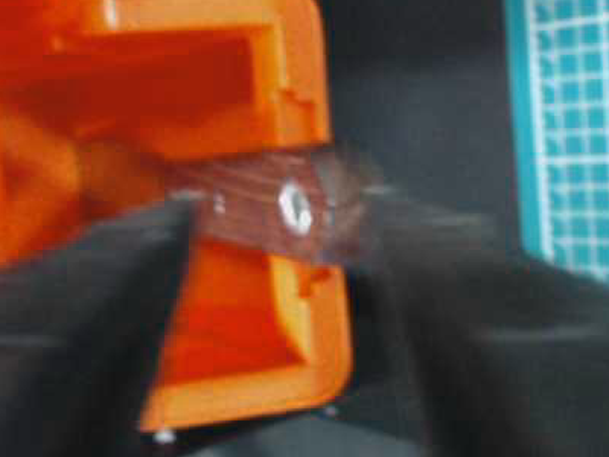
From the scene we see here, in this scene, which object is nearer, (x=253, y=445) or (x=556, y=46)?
(x=556, y=46)

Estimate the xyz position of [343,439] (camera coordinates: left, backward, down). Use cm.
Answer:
(-1.7, -44.2, 9.5)

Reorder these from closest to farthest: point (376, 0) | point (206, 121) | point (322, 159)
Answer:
1. point (322, 159)
2. point (206, 121)
3. point (376, 0)

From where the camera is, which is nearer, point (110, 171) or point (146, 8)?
point (146, 8)

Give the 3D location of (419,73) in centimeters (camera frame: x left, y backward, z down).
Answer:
(-4.8, -40.2, -6.4)

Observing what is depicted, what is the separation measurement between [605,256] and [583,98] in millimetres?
58

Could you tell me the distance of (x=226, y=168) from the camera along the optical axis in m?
0.229

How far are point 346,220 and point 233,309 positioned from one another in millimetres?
95

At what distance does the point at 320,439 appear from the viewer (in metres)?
0.453

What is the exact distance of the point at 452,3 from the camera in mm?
387

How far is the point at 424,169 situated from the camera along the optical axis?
40.5 centimetres

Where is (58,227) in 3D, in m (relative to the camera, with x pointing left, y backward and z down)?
(0.088, -0.347, 0.000)

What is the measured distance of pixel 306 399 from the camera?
0.240 metres

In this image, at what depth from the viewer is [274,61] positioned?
0.254 metres

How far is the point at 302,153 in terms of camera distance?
0.198 m

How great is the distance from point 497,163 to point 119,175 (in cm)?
14.7

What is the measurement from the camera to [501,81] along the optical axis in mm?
374

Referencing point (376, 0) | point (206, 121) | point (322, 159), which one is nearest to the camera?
point (322, 159)

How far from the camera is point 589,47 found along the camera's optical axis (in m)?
0.346

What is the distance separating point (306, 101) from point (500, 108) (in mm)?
144

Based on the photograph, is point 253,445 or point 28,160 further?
point 253,445

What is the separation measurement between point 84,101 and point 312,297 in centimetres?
14.9

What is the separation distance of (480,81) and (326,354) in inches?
6.99
